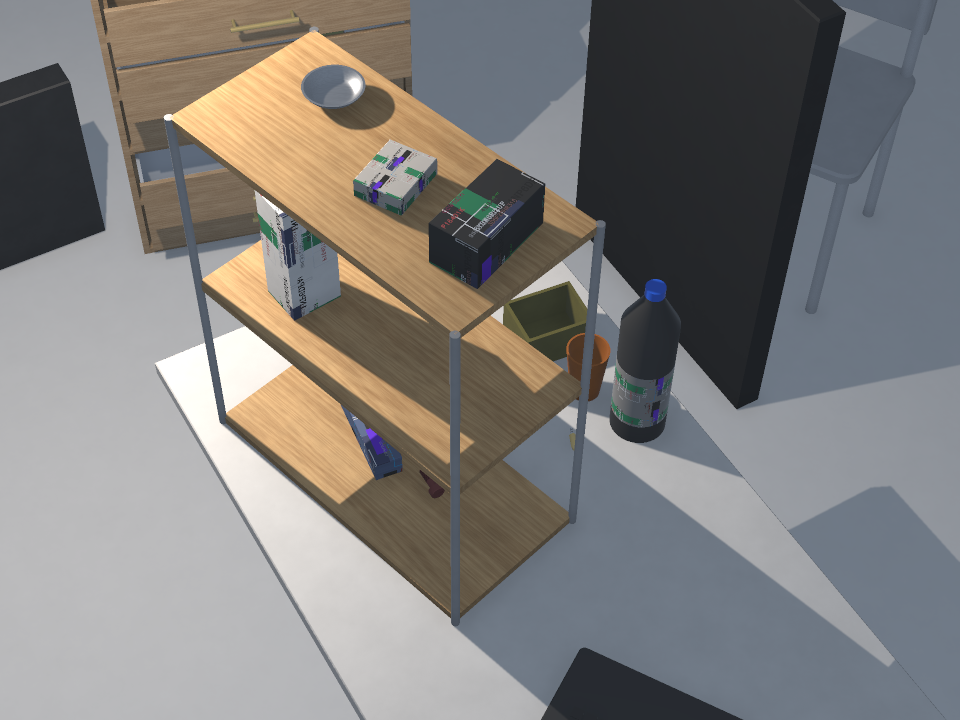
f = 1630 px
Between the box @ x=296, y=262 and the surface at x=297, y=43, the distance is 0.29 metres.
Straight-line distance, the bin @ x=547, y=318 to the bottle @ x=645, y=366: 0.34 metres.
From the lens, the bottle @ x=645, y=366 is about 2.38 metres away.
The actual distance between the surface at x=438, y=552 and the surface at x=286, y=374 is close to 0.41 metres.
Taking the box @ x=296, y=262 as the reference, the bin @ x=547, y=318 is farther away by 0.51 metres.
